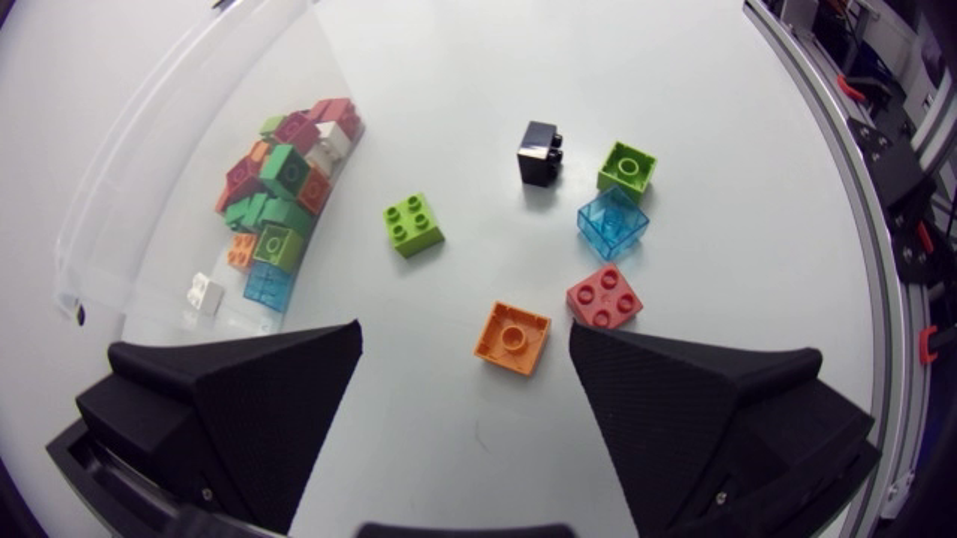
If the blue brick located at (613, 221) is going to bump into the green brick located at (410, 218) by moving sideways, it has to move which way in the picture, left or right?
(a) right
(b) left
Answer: (b)
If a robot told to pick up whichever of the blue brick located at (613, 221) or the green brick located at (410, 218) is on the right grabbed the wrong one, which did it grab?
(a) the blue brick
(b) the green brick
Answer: (b)
